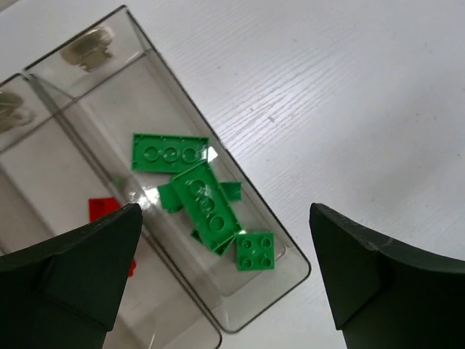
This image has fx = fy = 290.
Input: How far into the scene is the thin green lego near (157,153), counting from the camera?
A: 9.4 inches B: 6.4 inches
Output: A
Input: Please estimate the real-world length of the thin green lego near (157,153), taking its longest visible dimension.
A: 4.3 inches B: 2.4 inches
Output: B
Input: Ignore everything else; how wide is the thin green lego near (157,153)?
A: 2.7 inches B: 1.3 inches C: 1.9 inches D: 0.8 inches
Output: B
